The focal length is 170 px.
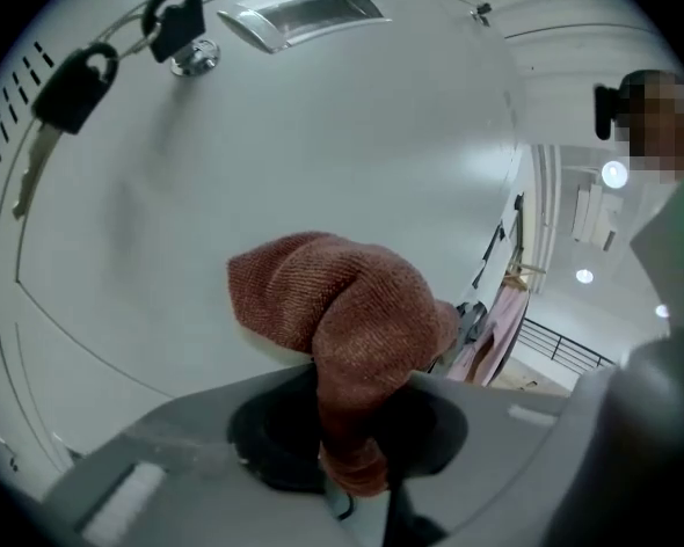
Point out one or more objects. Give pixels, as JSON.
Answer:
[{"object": "reddish-brown cloth", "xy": [346, 308]}, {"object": "pale locker door", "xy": [311, 122]}, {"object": "black-capped keys", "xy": [72, 89]}]

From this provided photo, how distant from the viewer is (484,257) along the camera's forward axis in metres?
0.61

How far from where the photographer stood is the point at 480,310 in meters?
0.69

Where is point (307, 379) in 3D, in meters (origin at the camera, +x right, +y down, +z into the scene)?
(-0.016, 0.051, 0.075)

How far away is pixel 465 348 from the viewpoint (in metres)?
0.69

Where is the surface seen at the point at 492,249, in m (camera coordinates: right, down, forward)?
(0.670, -0.105, 0.644)

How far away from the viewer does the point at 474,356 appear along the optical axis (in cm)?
65.5

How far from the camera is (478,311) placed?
0.70 meters

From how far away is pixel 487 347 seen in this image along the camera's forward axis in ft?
2.06

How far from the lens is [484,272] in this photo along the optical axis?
64.2 centimetres

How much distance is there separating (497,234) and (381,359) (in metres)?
0.95

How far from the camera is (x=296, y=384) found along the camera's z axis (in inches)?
2.80
